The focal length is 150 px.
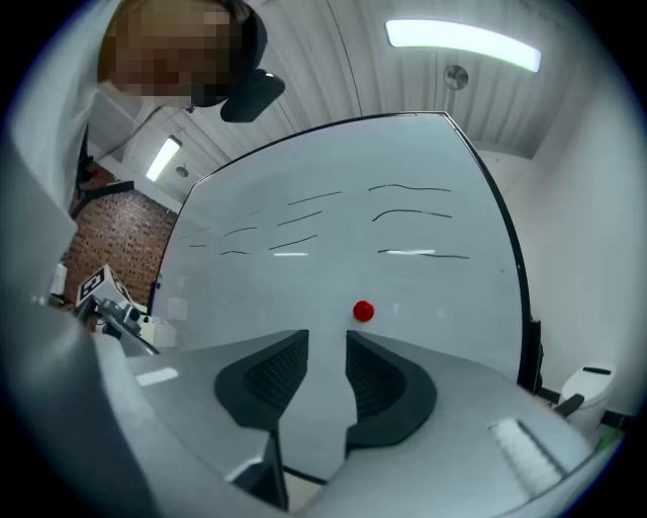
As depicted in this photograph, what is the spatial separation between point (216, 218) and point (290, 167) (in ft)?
0.905

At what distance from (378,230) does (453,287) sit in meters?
0.137

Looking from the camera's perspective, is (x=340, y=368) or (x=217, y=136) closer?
(x=340, y=368)

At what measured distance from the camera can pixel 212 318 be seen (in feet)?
0.925

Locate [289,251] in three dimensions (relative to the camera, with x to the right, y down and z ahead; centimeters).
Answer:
(-6.3, -0.9, 27.1)

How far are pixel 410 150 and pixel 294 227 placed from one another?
30.3 cm

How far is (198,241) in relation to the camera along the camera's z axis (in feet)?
1.349

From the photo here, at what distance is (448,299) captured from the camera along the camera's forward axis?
16.4 centimetres

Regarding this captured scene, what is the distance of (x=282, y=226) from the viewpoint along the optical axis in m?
0.300

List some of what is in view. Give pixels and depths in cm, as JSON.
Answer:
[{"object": "magnet", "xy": [363, 312], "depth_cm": 19.3}, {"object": "whiteboard", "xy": [334, 234], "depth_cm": 25.5}]

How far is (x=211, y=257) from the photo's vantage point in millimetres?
353

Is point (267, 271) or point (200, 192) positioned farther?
point (200, 192)

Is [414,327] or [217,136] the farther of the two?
[217,136]

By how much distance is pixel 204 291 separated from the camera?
1.047ft

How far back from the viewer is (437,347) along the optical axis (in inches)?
5.85

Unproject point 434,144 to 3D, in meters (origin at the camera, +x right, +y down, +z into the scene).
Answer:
(0.249, -0.256, 0.257)

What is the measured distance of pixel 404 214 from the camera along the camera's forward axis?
226 millimetres

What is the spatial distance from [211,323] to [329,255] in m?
0.300
